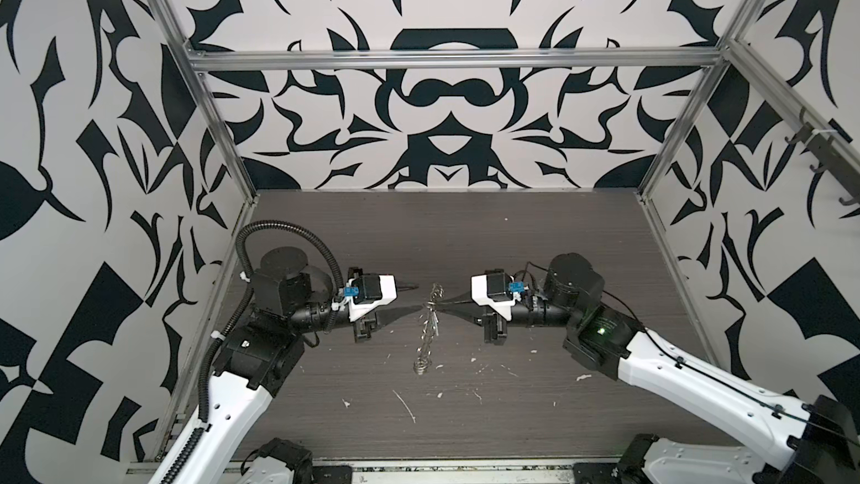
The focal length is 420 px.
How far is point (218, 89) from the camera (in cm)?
101.0
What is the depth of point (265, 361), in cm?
49.1
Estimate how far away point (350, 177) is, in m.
1.23
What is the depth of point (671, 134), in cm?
111.4
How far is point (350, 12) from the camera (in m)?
0.88
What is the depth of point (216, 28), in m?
0.90
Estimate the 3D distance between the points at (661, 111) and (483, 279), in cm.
83.1
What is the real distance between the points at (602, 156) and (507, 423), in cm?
76.6
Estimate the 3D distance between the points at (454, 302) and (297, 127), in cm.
73.7
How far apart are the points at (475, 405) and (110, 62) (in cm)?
93.0
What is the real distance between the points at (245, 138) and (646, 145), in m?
1.10
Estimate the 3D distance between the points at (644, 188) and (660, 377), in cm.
88.5
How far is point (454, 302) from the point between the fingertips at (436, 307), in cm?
3.2
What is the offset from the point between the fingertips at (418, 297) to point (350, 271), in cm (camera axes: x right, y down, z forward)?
-9.4, -4.2, -3.9
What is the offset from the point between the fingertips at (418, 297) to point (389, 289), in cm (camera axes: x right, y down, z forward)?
-3.3, -2.5, -10.4
